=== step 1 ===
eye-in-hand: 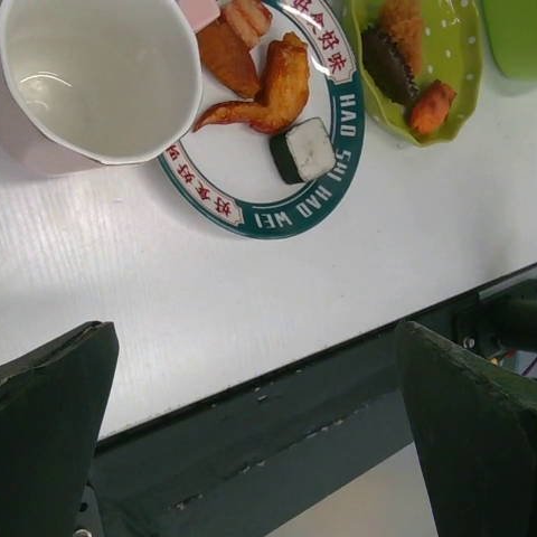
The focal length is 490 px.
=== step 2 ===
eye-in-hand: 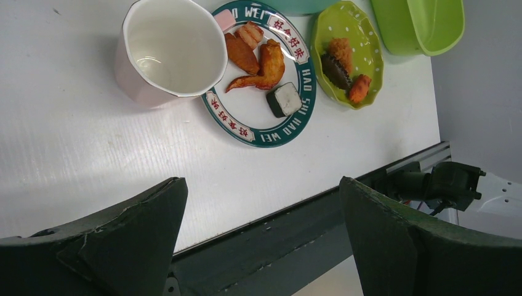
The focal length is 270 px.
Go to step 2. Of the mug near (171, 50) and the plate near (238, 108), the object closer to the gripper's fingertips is the mug.
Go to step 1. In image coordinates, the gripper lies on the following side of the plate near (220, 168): right.
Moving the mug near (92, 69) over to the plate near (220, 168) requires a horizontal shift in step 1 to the right.
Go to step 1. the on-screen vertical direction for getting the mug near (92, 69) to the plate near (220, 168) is down
